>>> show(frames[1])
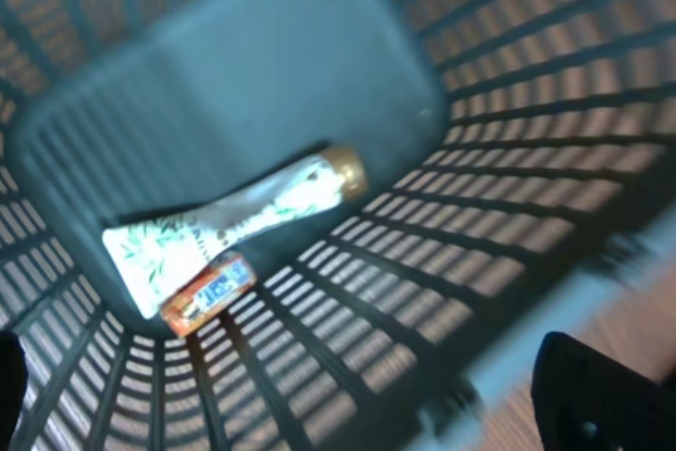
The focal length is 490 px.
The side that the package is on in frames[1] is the left.
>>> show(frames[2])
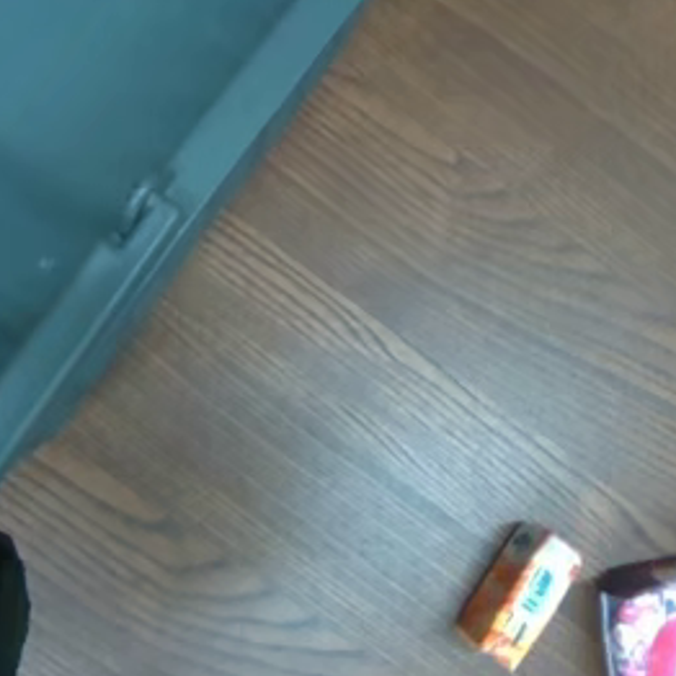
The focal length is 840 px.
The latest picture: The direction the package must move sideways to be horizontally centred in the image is left.
